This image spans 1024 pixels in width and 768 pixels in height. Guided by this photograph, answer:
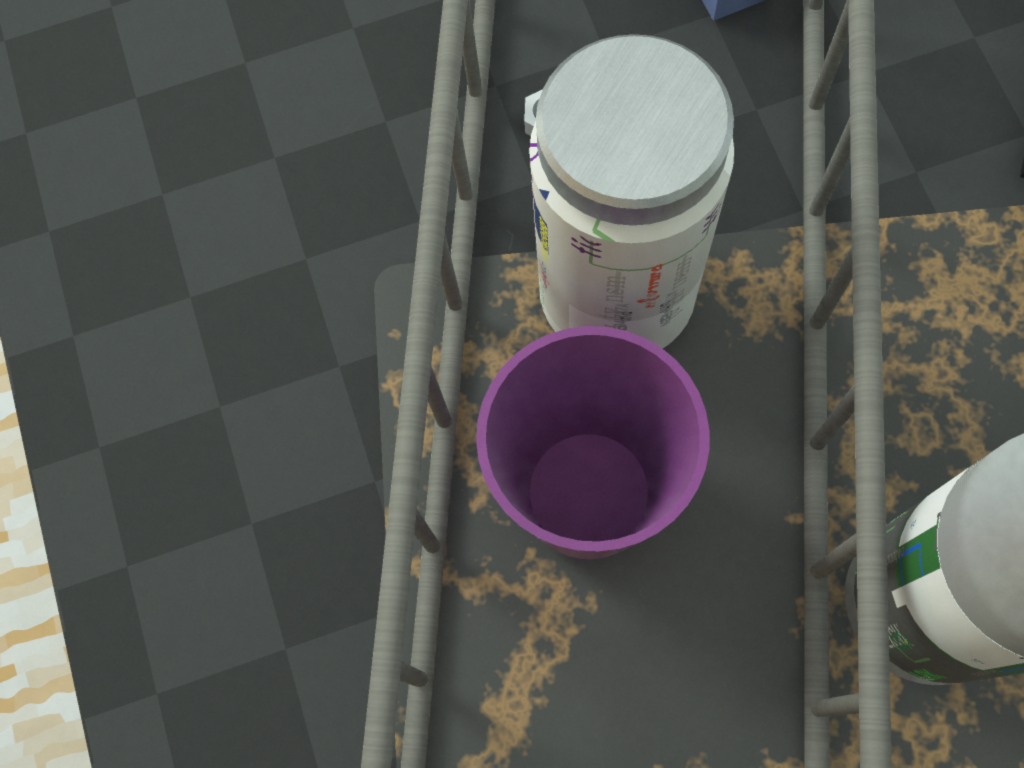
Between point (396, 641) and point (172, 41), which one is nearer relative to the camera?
point (396, 641)

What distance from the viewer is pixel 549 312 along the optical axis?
442mm

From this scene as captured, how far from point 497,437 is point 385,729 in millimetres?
99

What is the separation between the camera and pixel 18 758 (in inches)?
43.02

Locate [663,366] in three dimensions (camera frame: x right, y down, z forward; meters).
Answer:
(0.048, -0.006, 0.365)

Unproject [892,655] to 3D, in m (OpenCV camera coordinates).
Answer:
(0.131, 0.093, 0.393)

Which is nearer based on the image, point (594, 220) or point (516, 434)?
point (594, 220)

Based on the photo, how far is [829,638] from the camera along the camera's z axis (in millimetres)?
419

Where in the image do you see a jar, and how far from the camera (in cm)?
[628,184], 32.6 cm

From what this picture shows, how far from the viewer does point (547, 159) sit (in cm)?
33.2

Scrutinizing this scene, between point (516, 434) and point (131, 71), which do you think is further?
point (131, 71)

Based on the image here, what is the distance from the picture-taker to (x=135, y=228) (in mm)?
486

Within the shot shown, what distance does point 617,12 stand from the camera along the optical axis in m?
0.506

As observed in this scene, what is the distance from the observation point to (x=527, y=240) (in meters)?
0.475

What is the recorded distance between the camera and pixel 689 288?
0.403 meters

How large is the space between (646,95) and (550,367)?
96mm

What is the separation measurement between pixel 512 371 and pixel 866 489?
0.114 m

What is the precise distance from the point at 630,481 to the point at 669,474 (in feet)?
0.136
